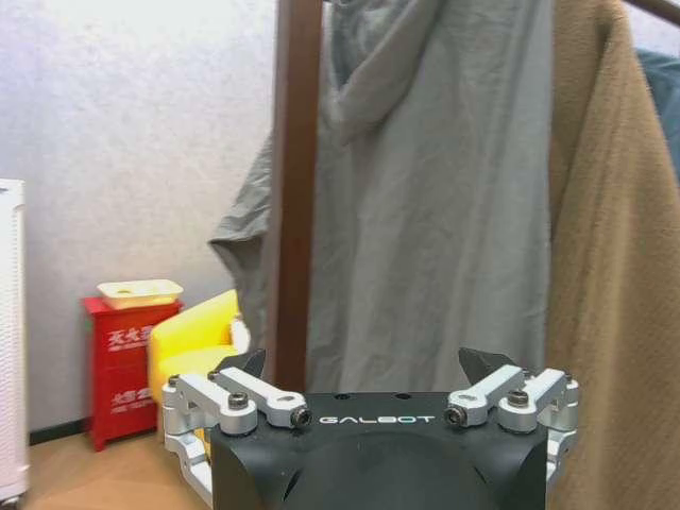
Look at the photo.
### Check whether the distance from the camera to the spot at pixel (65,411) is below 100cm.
No

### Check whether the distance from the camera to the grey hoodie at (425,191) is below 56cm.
Yes

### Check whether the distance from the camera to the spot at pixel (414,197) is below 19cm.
No

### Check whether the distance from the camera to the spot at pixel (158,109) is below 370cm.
Yes

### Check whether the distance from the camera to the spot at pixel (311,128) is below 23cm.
No

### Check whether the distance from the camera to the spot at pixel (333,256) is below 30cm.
No

